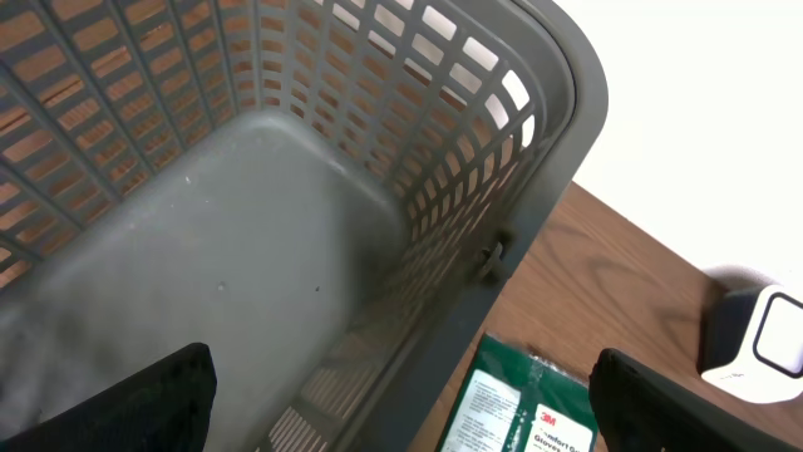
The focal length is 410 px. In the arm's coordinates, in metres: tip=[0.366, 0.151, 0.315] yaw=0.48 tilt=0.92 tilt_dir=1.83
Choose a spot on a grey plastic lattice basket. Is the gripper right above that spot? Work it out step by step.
Grey plastic lattice basket: at (383, 123)
Going straight down, the gripper lands at: (306, 400)
Offset right in the picture ≈ 0.039 m
Offset up in the picture ≈ 0.240 m
Picture right, in the arm's axes = (cos(yaw), sin(yaw)) = (cos(0.48), sin(0.48)) = (0.887, 0.462)
Picture up, in the arm's axes = (-sin(yaw), cos(yaw)) = (-0.462, 0.887)
Move = offset right * picture right + offset up * picture up = 0.039 * (0.887, 0.462) + 0.240 * (-0.462, 0.887) = (-0.076, 0.231) m
Goal = tip + move = (0.366, 0.151) + (-0.076, 0.231) = (0.290, 0.382) m
Length of the move = sqrt((-0.076)^2 + 0.231^2) = 0.243 m
Lined up (within 0.02 m)? 0.243 >= 0.02, so no
